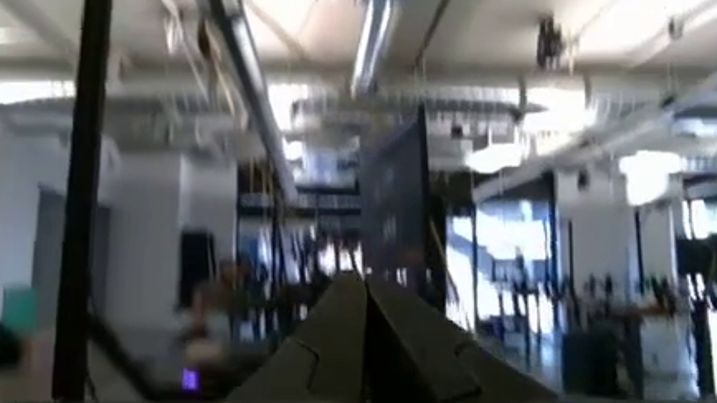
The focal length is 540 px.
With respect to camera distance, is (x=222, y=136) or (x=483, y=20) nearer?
(x=483, y=20)

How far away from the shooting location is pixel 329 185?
4935mm

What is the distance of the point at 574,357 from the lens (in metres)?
4.27

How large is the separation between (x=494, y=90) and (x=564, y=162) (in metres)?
1.09

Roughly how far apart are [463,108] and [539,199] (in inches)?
43.48

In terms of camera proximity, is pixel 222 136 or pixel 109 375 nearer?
pixel 109 375

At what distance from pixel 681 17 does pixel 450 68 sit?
155.0 cm

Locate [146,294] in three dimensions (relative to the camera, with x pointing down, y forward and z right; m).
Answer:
(0.840, 4.716, -1.913)

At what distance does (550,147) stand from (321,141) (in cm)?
207.0

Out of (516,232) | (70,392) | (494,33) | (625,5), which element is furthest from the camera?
(516,232)

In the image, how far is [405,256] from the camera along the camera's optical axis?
122.3cm

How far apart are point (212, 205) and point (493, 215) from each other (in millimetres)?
2559

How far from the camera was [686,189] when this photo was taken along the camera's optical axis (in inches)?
186.95

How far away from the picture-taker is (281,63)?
4.10m

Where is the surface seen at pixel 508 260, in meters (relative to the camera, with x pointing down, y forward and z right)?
(0.507, 4.771, 1.281)

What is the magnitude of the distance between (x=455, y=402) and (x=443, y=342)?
0.01m

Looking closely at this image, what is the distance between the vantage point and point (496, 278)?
4.73 meters

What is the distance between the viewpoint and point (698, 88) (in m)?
4.23

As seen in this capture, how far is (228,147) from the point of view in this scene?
16.696 feet

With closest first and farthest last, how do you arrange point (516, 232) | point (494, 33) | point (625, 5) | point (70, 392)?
point (70, 392)
point (625, 5)
point (494, 33)
point (516, 232)

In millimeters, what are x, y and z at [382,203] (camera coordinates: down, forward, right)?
(6, 1402, 59)

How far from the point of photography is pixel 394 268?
1.28 m

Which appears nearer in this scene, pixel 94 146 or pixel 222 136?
pixel 94 146
